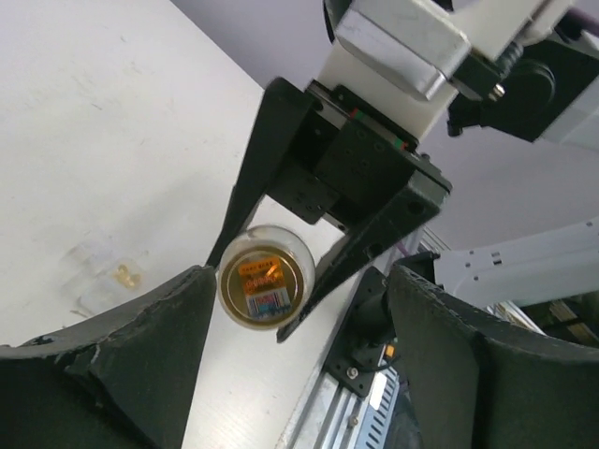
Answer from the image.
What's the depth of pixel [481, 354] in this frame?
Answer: Looks like 71 mm.
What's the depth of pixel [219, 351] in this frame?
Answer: Looks like 389 mm.
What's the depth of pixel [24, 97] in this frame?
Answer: Looks like 409 mm.
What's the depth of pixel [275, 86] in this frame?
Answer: Looks like 166 mm.
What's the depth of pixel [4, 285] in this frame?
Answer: Looks like 314 mm.
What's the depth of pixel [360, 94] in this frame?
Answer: Looks like 176 mm.
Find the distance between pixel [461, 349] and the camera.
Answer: Looks like 80 mm.
